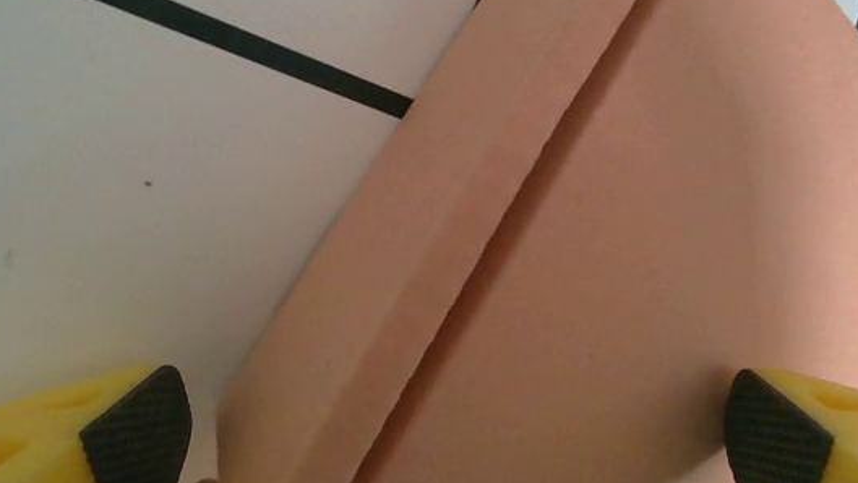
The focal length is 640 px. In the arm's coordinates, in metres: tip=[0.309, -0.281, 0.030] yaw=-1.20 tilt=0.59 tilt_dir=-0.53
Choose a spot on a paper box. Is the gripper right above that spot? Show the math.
Paper box: pixel (660, 258)
Where the gripper would land: (455, 397)
Gap right in the picture ≈ 0.023 m
Gap up in the picture ≈ 0.021 m
Picture right, in the arm's axes = (cos(yaw), sin(yaw)) = (cos(-1.20), sin(-1.20)) = (0.362, -0.932)
Picture up, in the arm's axes = (-sin(yaw), cos(yaw)) = (0.932, 0.362)
Move = gap right × picture right + gap up × picture up = 0.023 × (0.362, -0.932) + 0.021 × (0.932, 0.362) = (0.028, -0.014) m
Goal = tip + move = (0.309, -0.281) + (0.028, -0.014) = (0.337, -0.295) m
Distance to move = √(0.028² + (-0.014)²) = 0.031 m
Lined up (within 0.02 m)? 0.031 ≥ 0.02, so no
